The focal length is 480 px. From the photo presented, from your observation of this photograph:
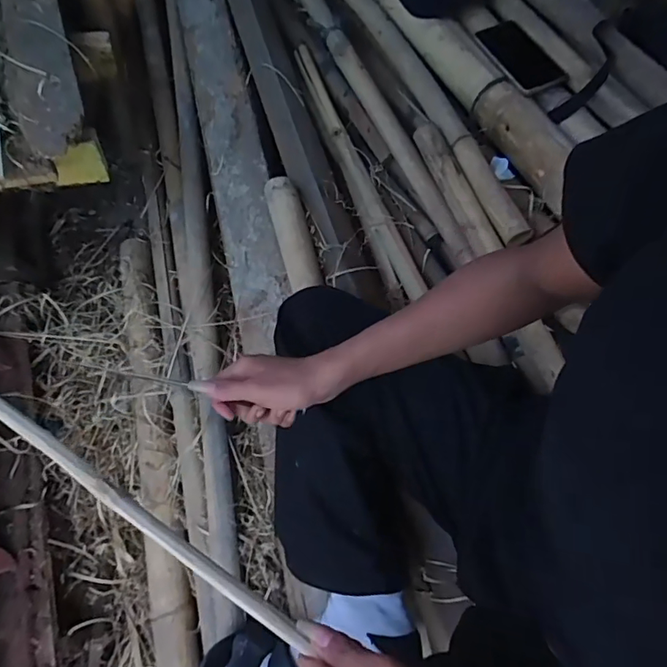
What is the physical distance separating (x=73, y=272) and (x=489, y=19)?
3.167 ft

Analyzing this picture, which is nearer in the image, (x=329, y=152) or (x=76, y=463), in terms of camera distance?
(x=76, y=463)

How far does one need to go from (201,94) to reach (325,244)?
44.5cm

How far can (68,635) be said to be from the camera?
756 mm

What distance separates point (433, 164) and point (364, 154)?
175 millimetres

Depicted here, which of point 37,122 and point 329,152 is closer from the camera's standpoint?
point 37,122

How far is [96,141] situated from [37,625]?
0.730 meters

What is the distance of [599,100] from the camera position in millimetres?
701

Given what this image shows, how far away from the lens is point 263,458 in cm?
72.1

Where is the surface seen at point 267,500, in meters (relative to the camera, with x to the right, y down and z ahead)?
(-0.099, 0.247, 0.714)

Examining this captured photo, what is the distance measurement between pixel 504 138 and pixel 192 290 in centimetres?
56.3

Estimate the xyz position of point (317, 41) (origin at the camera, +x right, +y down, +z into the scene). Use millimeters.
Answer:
(-33, -588, 951)

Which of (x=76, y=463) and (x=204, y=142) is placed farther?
(x=204, y=142)

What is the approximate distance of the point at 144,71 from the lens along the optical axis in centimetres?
99.2

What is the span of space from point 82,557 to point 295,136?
821 millimetres

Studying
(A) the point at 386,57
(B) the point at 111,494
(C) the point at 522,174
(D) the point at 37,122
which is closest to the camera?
(B) the point at 111,494

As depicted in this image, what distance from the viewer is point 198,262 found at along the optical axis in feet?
2.682

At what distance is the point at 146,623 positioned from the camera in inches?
32.05

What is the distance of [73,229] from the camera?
3.565ft

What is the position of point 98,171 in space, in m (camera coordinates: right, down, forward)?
(-0.362, -0.250, 0.726)

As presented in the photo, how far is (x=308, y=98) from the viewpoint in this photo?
0.890 metres

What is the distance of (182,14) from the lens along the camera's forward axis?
0.988m

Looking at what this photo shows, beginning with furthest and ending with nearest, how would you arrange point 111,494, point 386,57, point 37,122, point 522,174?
point 386,57, point 522,174, point 37,122, point 111,494
